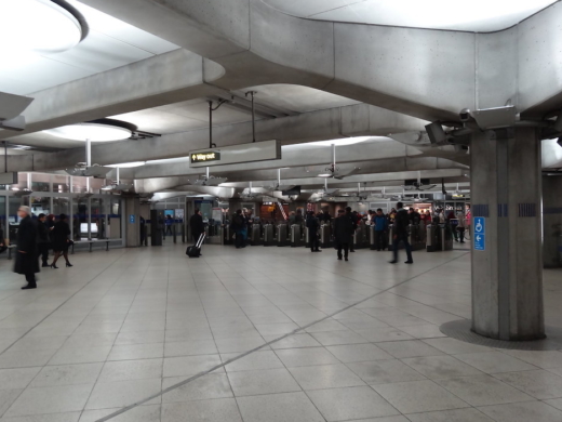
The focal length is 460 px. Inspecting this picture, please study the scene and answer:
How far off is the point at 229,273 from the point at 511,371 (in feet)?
28.4

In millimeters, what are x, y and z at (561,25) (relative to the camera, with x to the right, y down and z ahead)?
(2908, -1923, 4860)

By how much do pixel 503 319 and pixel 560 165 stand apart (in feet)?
25.3

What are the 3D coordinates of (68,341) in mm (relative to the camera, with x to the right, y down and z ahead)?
(-2649, 1624, 5711)

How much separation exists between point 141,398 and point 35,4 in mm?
3938

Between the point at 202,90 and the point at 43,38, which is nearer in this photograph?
the point at 43,38

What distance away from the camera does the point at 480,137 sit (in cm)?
595

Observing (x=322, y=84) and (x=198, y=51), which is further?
(x=322, y=84)

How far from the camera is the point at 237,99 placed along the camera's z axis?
30.9ft

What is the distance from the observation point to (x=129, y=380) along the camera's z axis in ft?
14.3

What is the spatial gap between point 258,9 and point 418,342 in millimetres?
4167

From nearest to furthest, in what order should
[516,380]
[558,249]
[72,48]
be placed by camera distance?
[516,380] → [72,48] → [558,249]

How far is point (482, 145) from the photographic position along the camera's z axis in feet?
19.5

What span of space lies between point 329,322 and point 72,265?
11133mm

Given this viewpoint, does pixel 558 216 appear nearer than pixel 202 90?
No

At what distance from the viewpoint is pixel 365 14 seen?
17.2ft

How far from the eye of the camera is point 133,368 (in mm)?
4699

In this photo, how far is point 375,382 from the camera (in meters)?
4.27

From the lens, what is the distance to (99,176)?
14.4 m

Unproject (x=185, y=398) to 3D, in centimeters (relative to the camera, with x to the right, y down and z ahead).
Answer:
(-81, 159, 391)

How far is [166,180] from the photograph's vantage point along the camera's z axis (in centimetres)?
2435

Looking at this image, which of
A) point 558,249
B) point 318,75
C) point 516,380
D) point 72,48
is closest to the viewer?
point 516,380

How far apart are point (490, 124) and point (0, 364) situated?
6.00m
